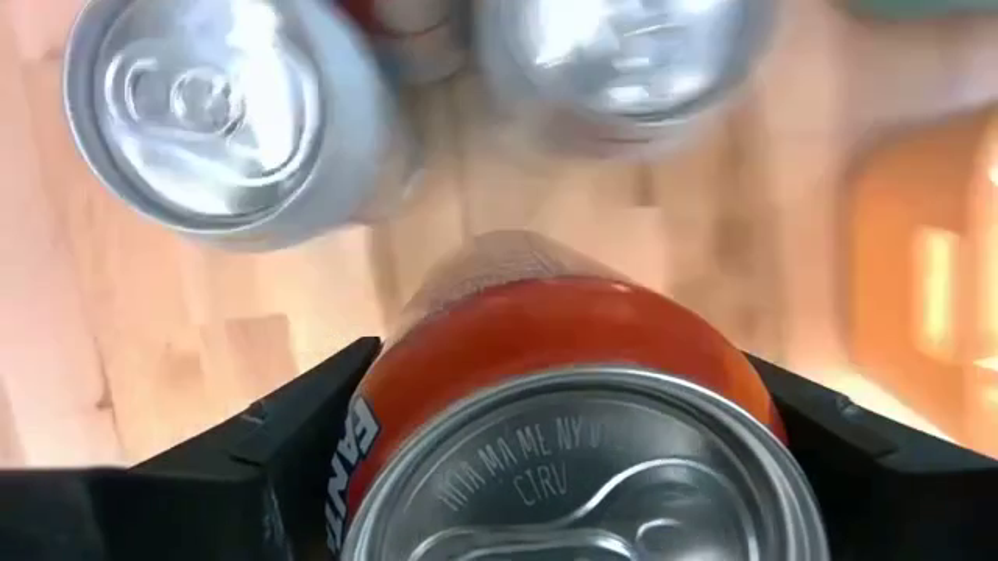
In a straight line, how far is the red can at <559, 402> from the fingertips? I estimate 4.9 cm.
